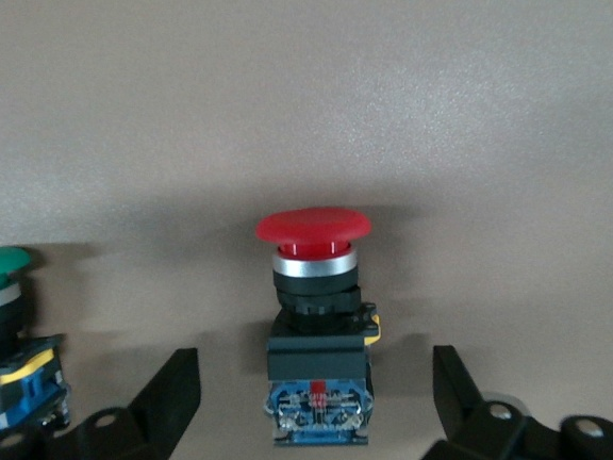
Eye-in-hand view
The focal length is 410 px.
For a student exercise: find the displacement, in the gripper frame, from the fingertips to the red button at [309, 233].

left by 0.001 m, up by 0.053 m, back by 0.020 m

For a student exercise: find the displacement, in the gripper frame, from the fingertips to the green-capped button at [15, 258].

left by 0.114 m, up by 0.041 m, back by 0.003 m

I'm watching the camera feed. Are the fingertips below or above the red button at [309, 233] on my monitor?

below

